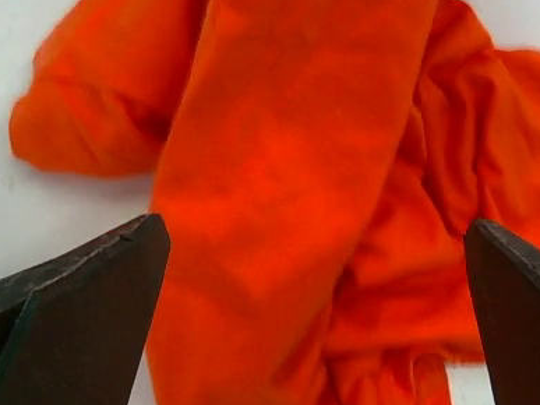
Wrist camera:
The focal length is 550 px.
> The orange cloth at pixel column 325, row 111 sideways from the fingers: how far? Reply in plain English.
I need to move sideways to line up with the orange cloth at pixel column 325, row 111, and the move is 0.3 centimeters right.
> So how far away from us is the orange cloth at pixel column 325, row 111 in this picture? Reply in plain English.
Relative to the camera, the orange cloth at pixel column 325, row 111 sits at a depth of 17.4 centimeters.
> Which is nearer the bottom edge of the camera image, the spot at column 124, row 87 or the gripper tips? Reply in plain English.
The gripper tips are closer to the bottom edge than the spot at column 124, row 87.
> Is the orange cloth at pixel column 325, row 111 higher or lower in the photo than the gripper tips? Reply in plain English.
The orange cloth at pixel column 325, row 111 is higher in the photo.
